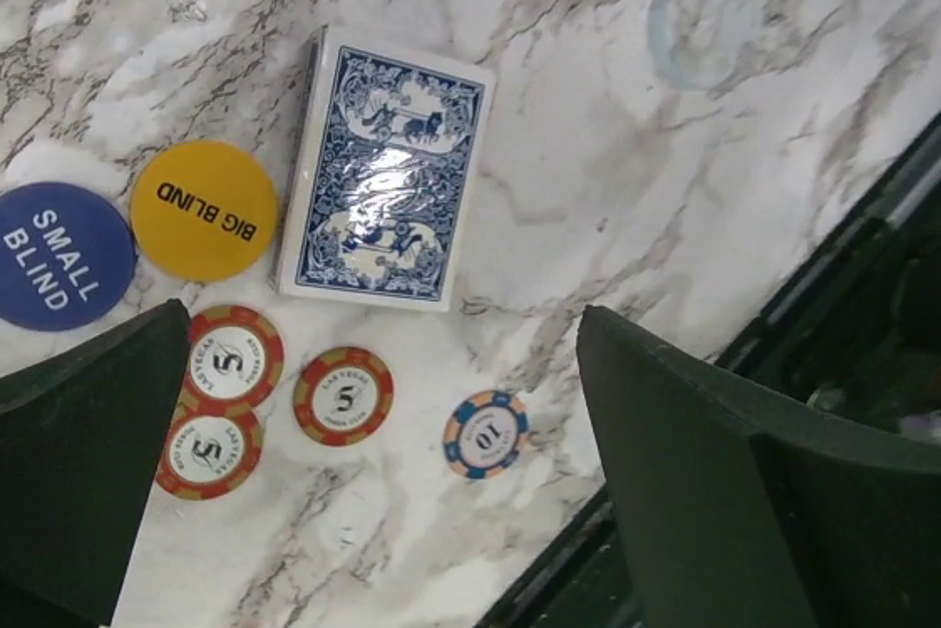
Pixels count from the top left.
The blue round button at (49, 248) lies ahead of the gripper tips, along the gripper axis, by 0.048 meters.
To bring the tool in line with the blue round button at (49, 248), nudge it left.
